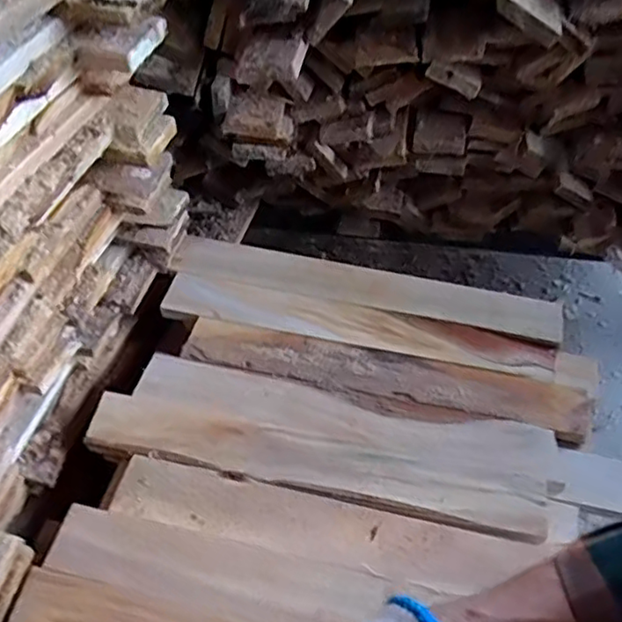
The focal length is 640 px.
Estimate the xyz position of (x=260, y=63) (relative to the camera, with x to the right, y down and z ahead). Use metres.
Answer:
(-0.056, -0.280, 0.733)

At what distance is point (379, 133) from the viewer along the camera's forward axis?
926 mm

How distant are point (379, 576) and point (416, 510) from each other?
77mm

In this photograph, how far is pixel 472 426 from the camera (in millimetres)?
693

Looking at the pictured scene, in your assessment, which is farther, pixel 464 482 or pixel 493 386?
pixel 493 386

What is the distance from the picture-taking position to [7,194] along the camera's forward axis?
21.72 inches

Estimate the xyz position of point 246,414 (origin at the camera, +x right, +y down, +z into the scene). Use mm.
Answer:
(-69, 113, 691)

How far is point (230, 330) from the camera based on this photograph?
0.770 metres

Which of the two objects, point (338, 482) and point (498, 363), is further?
point (498, 363)

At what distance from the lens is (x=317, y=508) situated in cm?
62.6

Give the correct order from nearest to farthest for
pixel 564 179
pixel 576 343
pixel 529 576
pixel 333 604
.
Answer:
pixel 529 576 < pixel 333 604 < pixel 564 179 < pixel 576 343

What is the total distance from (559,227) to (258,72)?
1.958 ft

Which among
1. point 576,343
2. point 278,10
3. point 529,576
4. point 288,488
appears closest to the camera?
point 529,576

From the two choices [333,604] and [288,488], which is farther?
[288,488]

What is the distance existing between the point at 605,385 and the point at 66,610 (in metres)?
0.956

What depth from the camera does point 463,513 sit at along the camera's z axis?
625 millimetres

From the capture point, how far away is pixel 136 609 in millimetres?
563

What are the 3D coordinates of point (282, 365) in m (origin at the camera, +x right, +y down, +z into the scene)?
(-0.032, 0.063, 0.736)

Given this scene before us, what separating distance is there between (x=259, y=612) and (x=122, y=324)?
401mm

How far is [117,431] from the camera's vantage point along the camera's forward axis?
669 mm

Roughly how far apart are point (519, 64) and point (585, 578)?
0.674 m

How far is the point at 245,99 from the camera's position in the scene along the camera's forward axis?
888 millimetres

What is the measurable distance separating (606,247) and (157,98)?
2.409 ft
